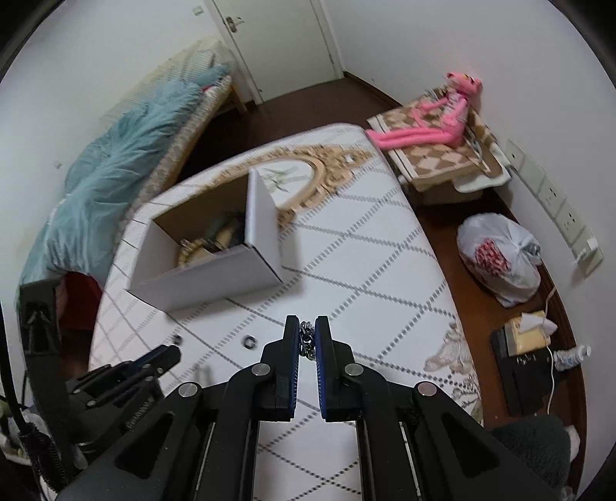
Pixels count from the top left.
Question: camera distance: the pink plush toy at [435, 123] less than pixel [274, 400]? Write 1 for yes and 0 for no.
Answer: 0

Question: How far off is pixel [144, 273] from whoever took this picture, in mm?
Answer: Close to 258 millimetres.

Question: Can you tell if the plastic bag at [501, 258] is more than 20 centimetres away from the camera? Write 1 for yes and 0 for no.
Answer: 1

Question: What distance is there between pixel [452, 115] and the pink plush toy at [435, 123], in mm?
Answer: Looks like 203 millimetres.

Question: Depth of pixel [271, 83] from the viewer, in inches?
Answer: 72.6 inches, roughly.

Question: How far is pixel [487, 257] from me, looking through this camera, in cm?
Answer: I'd estimate 44.8 centimetres.

